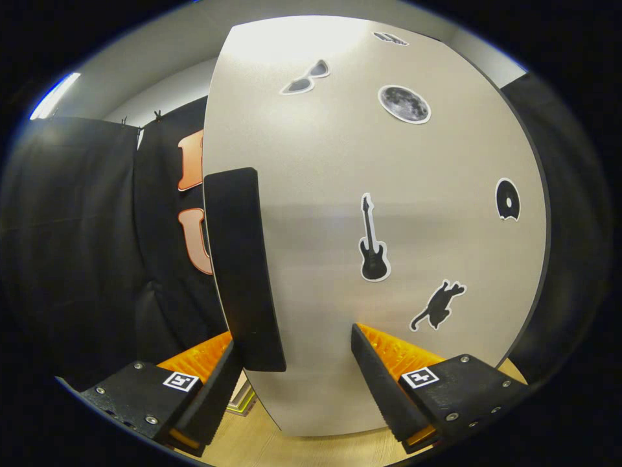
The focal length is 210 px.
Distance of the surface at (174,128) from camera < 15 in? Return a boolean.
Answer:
false
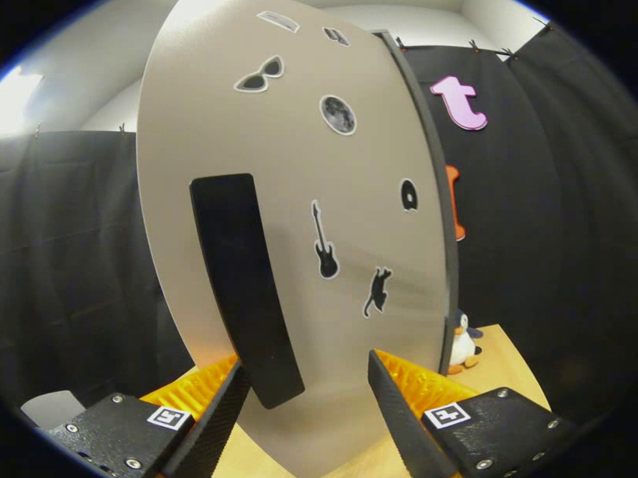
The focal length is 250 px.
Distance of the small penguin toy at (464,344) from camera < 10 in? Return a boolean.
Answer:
false
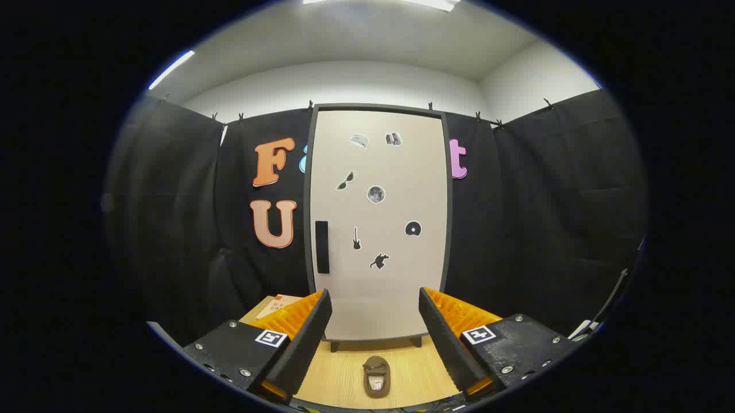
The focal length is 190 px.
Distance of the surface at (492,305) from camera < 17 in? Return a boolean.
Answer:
false
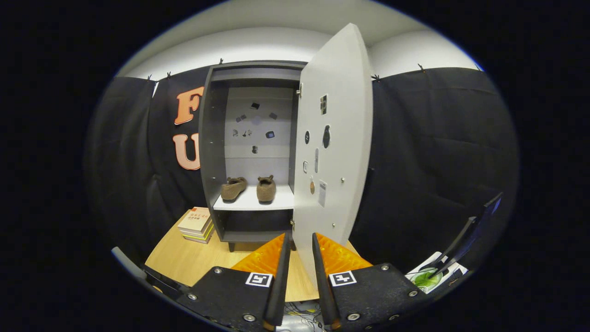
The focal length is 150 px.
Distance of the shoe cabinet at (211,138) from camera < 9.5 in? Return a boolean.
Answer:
false
